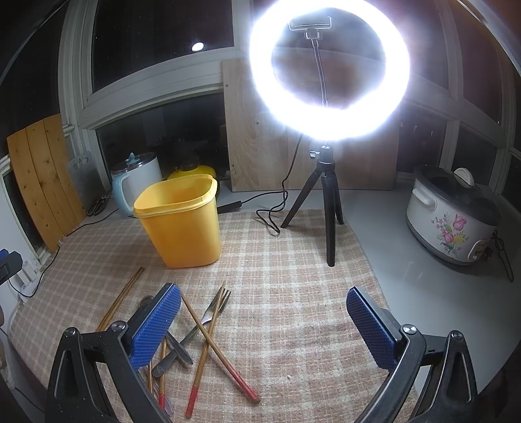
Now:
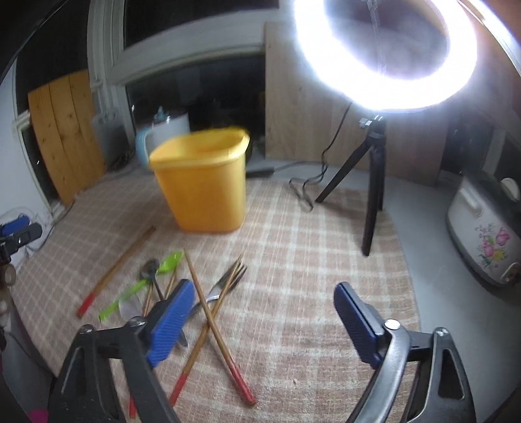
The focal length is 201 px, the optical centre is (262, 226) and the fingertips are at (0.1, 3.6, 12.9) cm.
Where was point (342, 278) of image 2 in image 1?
[313, 288]
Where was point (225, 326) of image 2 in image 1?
[221, 342]
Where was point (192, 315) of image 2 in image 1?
[191, 337]
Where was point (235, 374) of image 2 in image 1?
[237, 379]
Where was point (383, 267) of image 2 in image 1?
[348, 272]
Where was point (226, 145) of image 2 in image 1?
[199, 190]
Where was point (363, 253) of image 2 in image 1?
[329, 264]
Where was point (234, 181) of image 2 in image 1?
[209, 220]
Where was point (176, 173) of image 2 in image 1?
[158, 218]
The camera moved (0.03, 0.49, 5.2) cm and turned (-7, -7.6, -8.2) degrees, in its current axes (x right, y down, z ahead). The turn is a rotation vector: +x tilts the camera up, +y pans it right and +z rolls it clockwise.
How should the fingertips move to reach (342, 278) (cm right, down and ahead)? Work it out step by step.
In image 1: (313, 288)
Lens distortion: too large to triangulate
Estimated depth ≈ 25.7 cm
Right of the camera ≈ 11.2 cm
Down from the camera ≈ 7.2 cm
Offset = (right, down, depth) − fingertips = (11.2, 7.2, 25.7) − (0.1, 3.6, 12.9) = (11.1, 3.6, 12.8) cm
Between the fingers? no
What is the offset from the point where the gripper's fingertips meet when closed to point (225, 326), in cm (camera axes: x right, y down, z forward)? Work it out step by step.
In image 1: (221, 342)
Lens distortion: too large to triangulate
Estimated depth ≈ 21.5 cm
Right of the camera ≈ -4.3 cm
Down from the camera ≈ 11.9 cm
Offset = (right, down, depth) − fingertips = (-4.3, 11.9, 21.5) − (0.1, 3.6, 12.9) = (-4.4, 8.3, 8.6) cm
Between the fingers? no
